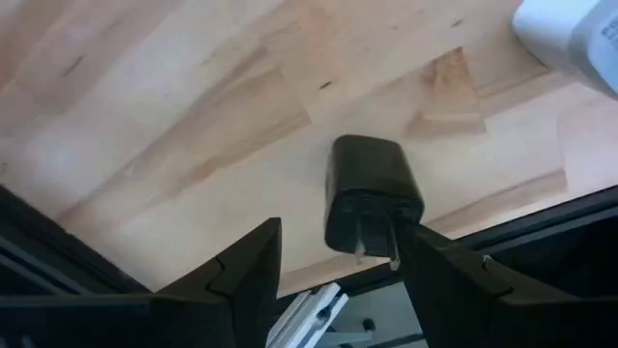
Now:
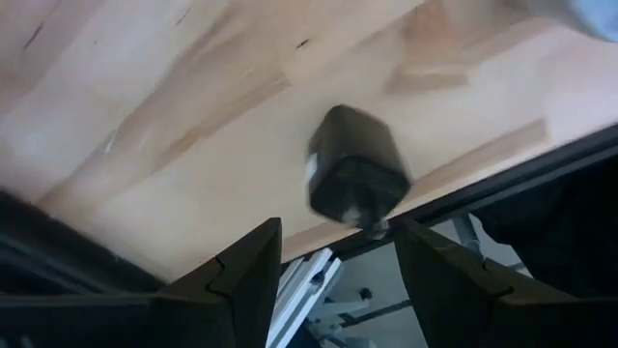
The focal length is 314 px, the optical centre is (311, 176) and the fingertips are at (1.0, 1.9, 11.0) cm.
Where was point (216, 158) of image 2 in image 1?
[233, 187]
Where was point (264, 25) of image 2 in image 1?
[289, 67]
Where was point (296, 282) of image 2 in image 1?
[302, 316]
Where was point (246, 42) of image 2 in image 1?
[271, 81]
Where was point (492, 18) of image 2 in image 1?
[512, 72]
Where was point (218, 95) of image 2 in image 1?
[240, 128]
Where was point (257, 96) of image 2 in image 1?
[278, 131]
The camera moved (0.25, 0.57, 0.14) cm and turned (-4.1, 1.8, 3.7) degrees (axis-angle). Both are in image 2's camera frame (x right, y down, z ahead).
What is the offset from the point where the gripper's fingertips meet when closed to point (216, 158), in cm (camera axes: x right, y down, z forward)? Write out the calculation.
Same point in image 1: (233, 187)
Lens distortion: small
With the camera's turn undone = (233, 187) rotated by (4.1, -1.8, -3.7) degrees = (223, 170)
Shift in y = 170 - 158 = 12 px
Pixels from centre = 170 - 176 = -6 px
Depth = (focal length · move down - pixels from centre · move ahead) / shift = (314 · 0.57 - (-6) · 0.14) / 12 = (178.98 - (-0.84)) / 12 = 179.82 / 12 = 15.0 cm
Right of the camera = (x - centre x) · depth / focal length = (216 - 311) · 15.0 / 314 = -4.5 cm
Down from the camera = (y - centre y) · depth / focal length = (158 - 176) · 15.0 / 314 = -0.9 cm
Offset = (right, down, depth) - fingertips = (-4.5, -0.9, 15.0) - (1.0, 1.9, 11.0) = (-5.5, -2.8, 4.0) cm
Would closing now pinch that exact spot? no
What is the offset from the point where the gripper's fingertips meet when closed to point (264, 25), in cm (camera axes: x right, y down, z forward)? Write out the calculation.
Same point in image 1: (289, 67)
Lens distortion: small
With the camera's turn undone = (289, 67) rotated by (4.1, -1.8, -3.7) degrees = (270, 43)
Shift in y = 43 - 25 = 18 px
Pixels from centre = 43 - 176 = -133 px
Depth = (focal length · move down - pixels from centre · move ahead) / shift = (314 · 0.57 - (-133) · 0.14) / 18 = (178.98 - (-18.62)) / 18 = 197.6 / 18 = 11.0 cm
Right of the camera = (x - centre x) · depth / focal length = (264 - 311) · 11.0 / 314 = -1.6 cm
Down from the camera = (y - centre y) · depth / focal length = (25 - 176) · 11.0 / 314 = -5.3 cm
Offset = (right, down, depth) - fingertips = (-1.6, -5.3, 11.0) - (1.0, 1.9, 11.0) = (-2.6, -7.2, 0.0) cm
Would closing now pinch that exact spot? no
